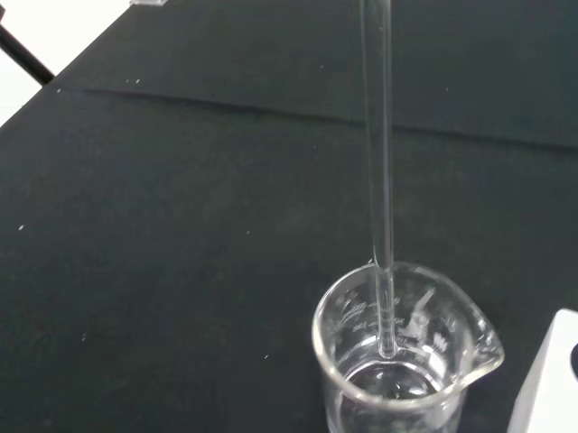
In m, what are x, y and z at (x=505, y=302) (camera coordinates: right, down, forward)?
(0.131, 0.053, 0.341)

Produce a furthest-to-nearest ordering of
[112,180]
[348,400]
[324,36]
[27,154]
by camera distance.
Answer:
[324,36] > [27,154] > [112,180] > [348,400]

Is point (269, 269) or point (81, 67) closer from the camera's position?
point (269, 269)

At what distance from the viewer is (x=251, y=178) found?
44.1 cm

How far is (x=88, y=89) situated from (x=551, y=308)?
0.46 m

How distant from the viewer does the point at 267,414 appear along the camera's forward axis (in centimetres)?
30.8

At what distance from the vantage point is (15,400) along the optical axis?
1.085 ft

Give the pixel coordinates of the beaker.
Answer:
(402,352)

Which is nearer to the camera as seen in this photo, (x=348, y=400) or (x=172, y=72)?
(x=348, y=400)

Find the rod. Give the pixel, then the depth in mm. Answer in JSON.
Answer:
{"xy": [379, 162], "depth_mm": 437}

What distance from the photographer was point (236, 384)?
323 millimetres

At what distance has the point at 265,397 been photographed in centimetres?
31.5

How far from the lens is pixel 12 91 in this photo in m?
0.56

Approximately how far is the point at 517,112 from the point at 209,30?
336 millimetres

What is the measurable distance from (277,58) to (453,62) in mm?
170

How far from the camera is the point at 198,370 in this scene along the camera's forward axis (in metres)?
0.33

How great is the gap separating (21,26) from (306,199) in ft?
1.20

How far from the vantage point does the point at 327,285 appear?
0.36 meters

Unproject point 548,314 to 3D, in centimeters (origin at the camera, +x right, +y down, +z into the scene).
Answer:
(15.3, 5.8, 33.3)
